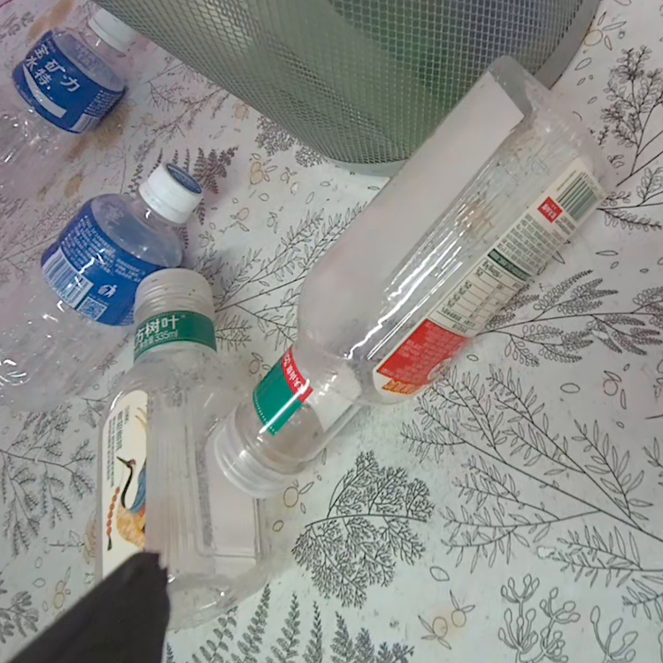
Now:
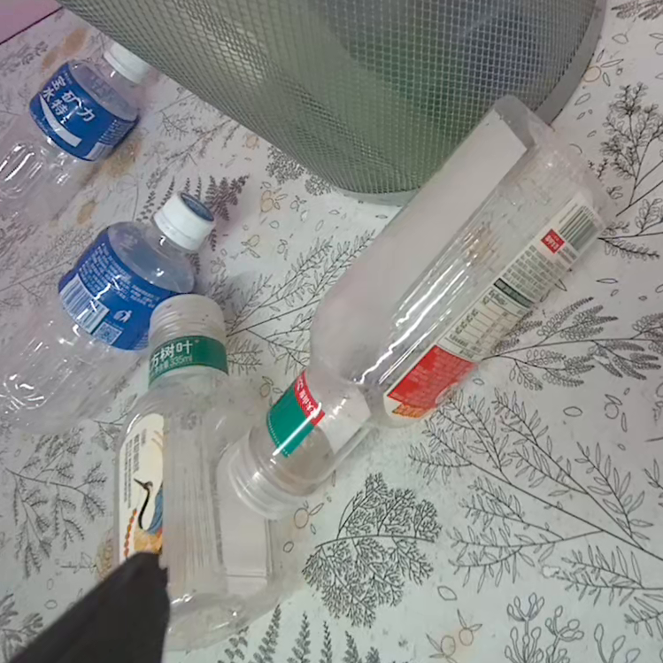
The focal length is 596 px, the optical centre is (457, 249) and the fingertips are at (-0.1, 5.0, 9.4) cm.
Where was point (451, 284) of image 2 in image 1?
[443, 256]
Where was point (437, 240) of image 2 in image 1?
[430, 210]
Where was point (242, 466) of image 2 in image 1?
[229, 443]
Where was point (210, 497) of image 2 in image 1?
[196, 476]
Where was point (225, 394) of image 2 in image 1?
[213, 370]
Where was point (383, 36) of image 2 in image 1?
out of view
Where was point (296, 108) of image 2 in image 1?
[283, 72]
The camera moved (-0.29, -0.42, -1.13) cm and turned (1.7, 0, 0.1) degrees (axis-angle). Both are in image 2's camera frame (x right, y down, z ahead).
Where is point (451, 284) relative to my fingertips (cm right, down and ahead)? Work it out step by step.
Match in image 1: (443, 256)
Lens distortion: small, but non-square pixels can throw off triangulation
Depth by eye ≈ 23.6 cm
Right of the camera = (x − centre x) × depth ÷ focal length = (451 − 457) × 23.6 ÷ 596 = -0.2 cm
Down from the camera = (y − centre y) × depth ÷ focal length = (284 − 249) × 23.6 ÷ 596 = 1.4 cm
Offset = (right, down, depth) − fingertips = (-0.2, 1.4, 23.6) − (-0.1, 5.0, 9.4) = (-0.1, -3.6, 14.2) cm
Between the fingers? no
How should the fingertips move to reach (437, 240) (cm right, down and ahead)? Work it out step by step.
Match in image 1: (430, 210)
Lens distortion: small, but non-square pixels can throw off triangulation
Depth by eye ≈ 24.4 cm
Right of the camera = (x − centre x) × depth ÷ focal length = (437 − 457) × 24.4 ÷ 596 = -0.8 cm
Down from the camera = (y − centre y) × depth ÷ focal length = (240 − 249) × 24.4 ÷ 596 = -0.4 cm
Offset = (right, down, depth) − fingertips = (-0.8, -0.4, 24.4) − (-0.1, 5.0, 9.4) = (-0.7, -5.4, 15.0) cm
Between the fingers? no
